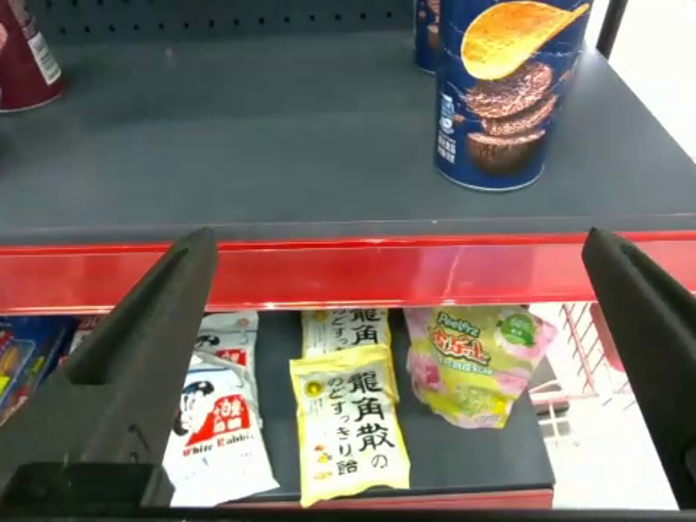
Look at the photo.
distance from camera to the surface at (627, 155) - 327 millimetres
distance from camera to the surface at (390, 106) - 375 millimetres
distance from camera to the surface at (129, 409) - 79 millimetres
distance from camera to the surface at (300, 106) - 375 millimetres
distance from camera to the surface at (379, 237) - 282 millimetres
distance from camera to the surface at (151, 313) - 94 millimetres
